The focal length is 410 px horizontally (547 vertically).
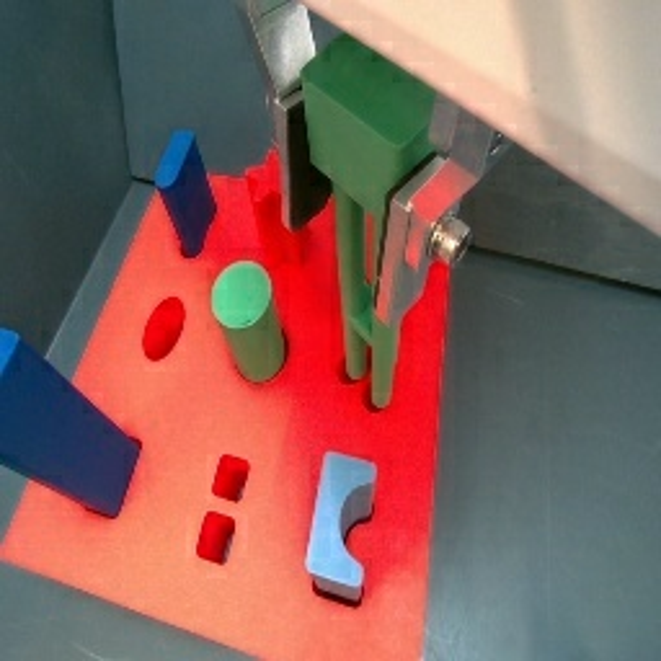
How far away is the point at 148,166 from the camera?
1.267 feet

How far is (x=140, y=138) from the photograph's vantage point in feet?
1.250

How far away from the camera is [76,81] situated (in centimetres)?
33.9

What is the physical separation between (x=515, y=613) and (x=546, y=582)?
0.081 feet

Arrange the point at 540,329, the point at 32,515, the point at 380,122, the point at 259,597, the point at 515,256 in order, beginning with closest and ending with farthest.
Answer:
1. the point at 380,122
2. the point at 259,597
3. the point at 32,515
4. the point at 540,329
5. the point at 515,256

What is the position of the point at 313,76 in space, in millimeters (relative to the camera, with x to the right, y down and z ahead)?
(-3, -60, 125)

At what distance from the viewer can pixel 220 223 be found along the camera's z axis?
0.302 meters

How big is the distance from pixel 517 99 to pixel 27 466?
0.642 feet

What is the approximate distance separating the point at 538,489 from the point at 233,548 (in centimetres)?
19.5

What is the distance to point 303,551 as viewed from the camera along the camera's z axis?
0.693 feet

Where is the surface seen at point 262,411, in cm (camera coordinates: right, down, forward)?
(-3.6, 3.5, 24.3)

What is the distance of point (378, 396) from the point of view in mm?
221

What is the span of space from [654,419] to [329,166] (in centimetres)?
27.8

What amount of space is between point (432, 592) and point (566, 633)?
7.7 centimetres

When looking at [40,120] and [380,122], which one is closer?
[380,122]

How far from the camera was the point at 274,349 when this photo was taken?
23.7 cm

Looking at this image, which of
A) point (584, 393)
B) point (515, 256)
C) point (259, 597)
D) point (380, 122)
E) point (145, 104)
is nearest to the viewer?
point (380, 122)

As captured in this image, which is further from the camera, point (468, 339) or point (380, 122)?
point (468, 339)

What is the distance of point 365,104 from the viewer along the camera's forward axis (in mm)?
122

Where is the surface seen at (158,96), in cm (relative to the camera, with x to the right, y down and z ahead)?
(-15.1, -16.3, 36.8)

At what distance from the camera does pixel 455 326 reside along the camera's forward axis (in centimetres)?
31.3

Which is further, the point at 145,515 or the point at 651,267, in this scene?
the point at 651,267

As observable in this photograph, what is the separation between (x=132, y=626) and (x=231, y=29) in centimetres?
34.3
